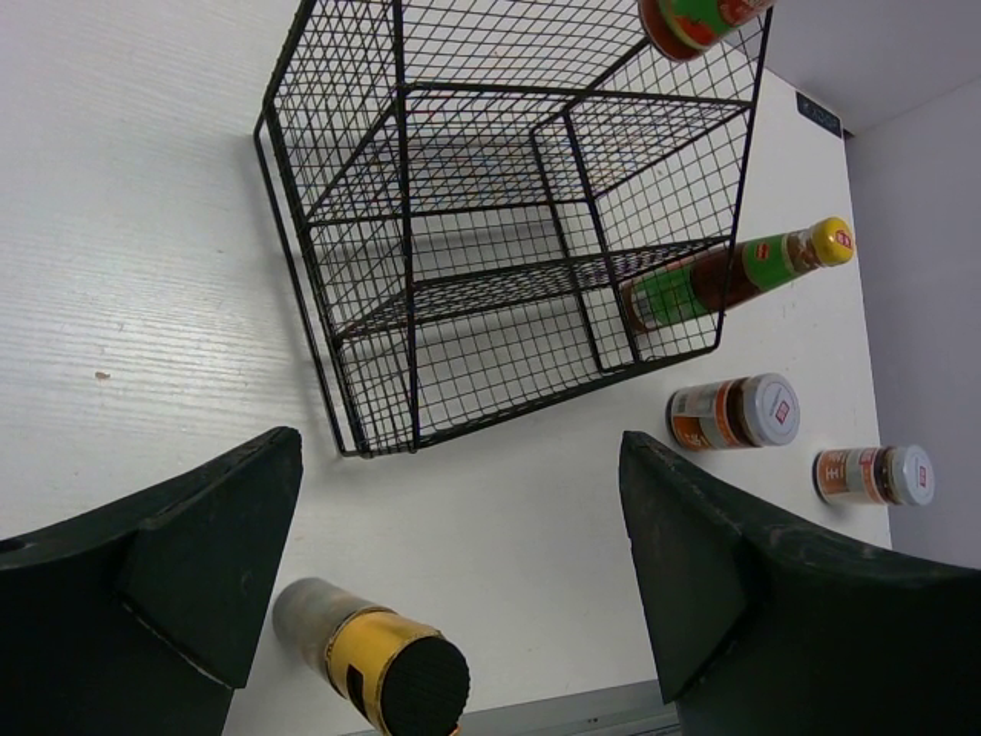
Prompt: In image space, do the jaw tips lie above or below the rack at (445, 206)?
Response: Below

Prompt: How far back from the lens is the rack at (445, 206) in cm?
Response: About 46.4 centimetres

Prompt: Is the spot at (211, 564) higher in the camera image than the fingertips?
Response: No

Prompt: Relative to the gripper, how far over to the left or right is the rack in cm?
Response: Left: 2.3 centimetres

